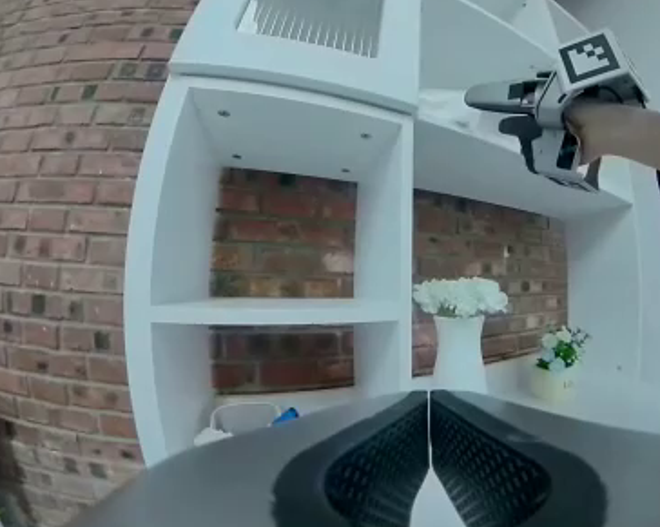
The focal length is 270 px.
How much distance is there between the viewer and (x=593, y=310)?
54.4 cm

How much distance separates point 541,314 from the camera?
709 millimetres

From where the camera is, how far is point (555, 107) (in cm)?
17.7

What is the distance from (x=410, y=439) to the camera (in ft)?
0.290

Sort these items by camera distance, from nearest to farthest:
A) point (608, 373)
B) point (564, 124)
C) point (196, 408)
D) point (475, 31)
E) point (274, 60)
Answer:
point (564, 124), point (274, 60), point (196, 408), point (475, 31), point (608, 373)

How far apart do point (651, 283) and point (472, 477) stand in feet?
2.636

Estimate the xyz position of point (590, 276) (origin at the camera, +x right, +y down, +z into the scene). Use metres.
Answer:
(0.747, 0.042, 0.563)

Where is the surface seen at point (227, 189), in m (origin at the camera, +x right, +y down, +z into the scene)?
(-0.214, -0.149, 0.574)

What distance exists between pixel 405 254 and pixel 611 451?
0.899 ft

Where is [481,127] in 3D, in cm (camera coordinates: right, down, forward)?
(21.3, -20.9, 33.8)

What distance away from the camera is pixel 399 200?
312mm

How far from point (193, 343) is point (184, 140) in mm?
260

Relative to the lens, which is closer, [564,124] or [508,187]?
[564,124]

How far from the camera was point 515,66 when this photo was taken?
46.4 centimetres

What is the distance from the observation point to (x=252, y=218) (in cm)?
58.1

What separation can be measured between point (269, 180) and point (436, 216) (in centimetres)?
40.5

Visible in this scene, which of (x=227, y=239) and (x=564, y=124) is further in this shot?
(x=227, y=239)

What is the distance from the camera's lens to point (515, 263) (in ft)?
2.289

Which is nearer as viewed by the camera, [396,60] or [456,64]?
[396,60]

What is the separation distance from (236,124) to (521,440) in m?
0.418

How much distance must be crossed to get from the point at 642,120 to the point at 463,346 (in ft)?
1.156

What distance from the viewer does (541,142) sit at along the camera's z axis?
212 millimetres

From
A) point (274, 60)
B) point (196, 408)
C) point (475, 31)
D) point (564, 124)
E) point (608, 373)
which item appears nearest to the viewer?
point (564, 124)
